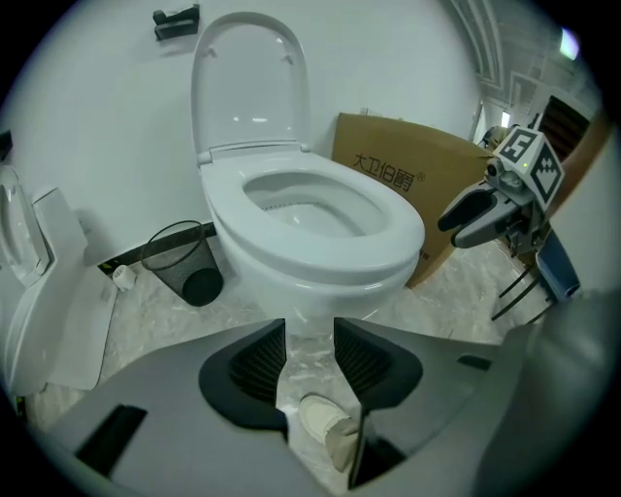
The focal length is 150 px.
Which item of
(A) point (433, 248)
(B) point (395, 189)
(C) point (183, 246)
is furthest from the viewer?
(C) point (183, 246)

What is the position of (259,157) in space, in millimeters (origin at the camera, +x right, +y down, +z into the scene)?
(-153, -279, 391)

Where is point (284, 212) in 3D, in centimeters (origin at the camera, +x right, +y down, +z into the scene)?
(-8.7, -12.9, 49.2)

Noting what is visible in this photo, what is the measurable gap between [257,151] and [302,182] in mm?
176

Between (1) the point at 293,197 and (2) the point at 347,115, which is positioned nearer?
(1) the point at 293,197

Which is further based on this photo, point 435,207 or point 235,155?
point 435,207

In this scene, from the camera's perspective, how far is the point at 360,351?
65 millimetres

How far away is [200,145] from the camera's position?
1.036ft

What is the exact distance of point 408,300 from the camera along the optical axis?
0.615 metres

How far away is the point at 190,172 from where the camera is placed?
530 millimetres

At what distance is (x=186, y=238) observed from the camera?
0.712 metres

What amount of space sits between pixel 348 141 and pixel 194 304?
1095mm

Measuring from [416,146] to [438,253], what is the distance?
44.0 cm

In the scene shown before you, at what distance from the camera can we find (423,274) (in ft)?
1.909

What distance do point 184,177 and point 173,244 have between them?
0.407 meters

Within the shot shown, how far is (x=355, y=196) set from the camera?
0.336 meters

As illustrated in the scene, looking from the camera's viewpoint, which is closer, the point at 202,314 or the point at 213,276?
the point at 202,314

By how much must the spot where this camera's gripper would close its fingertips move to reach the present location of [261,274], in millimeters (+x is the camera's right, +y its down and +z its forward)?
(-50, -32, 14)

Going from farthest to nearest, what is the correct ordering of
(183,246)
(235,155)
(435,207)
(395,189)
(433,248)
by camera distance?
(183,246) → (395,189) → (433,248) → (435,207) → (235,155)

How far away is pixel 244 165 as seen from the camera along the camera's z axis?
34.5 cm

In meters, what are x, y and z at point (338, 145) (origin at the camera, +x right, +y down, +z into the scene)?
(0.169, -0.630, 0.769)

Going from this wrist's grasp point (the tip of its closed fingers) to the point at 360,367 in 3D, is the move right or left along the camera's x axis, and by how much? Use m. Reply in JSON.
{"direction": "right", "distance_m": 0.019}

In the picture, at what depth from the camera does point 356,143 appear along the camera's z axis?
0.656 metres

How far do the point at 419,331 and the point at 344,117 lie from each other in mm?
1147

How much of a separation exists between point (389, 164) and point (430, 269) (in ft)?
1.666

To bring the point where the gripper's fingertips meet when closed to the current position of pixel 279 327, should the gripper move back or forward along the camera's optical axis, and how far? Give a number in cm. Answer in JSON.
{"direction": "back", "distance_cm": 2.4}

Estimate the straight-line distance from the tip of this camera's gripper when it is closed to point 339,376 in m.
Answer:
0.478
